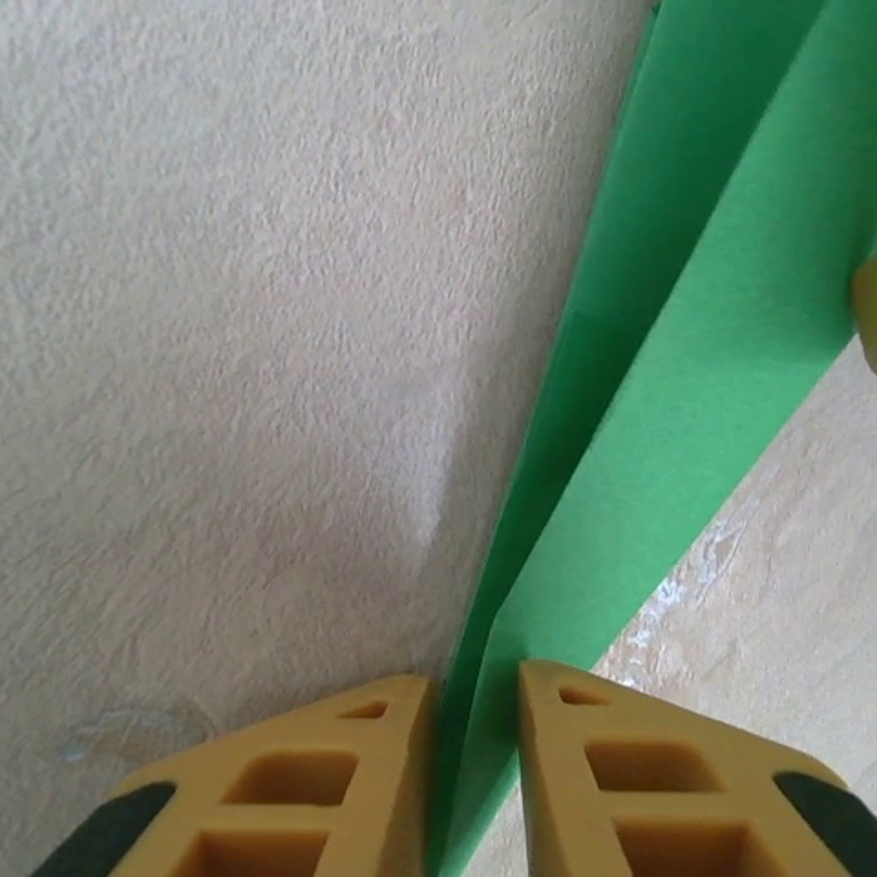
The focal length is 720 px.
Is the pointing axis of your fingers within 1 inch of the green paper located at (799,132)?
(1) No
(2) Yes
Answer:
1
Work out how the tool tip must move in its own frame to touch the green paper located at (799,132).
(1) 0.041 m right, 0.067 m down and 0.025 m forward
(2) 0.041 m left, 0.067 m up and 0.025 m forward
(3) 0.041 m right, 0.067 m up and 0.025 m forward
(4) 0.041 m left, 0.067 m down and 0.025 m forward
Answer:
3
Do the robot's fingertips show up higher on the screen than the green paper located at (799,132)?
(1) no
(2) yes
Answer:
1
